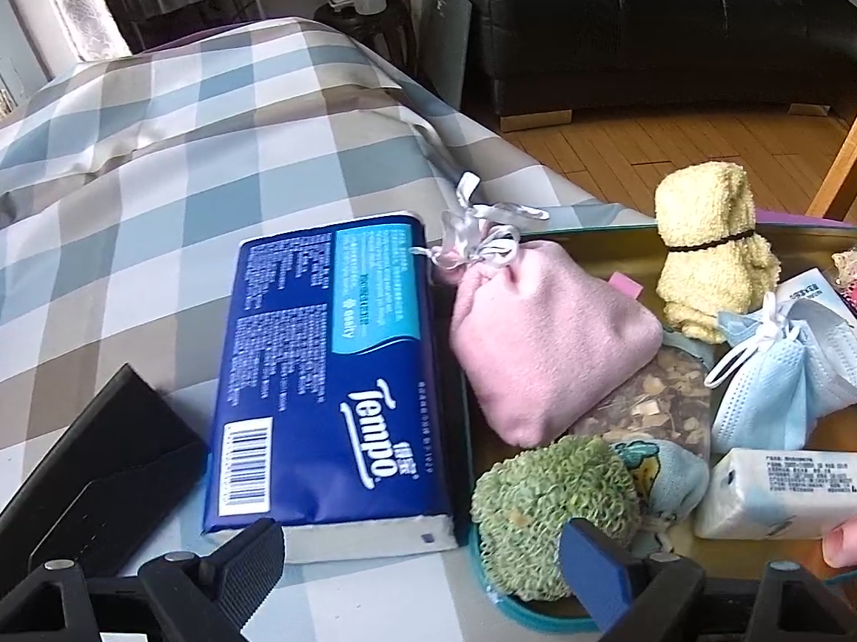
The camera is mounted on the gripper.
Prompt: After releasing the pink fleece pouch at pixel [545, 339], which way in the camera image should the wrist move to get to the light blue face mask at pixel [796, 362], right or left?
Response: right

Prompt: From the point of view of a person staring straight into this camera, is the light blue face mask toward their right or left?
Response: left

Prompt: A hand sweeping in sideways from the left side of the frame would come level with which one first, the yellow plush toy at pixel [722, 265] or the pink fleece pouch?
Response: the pink fleece pouch

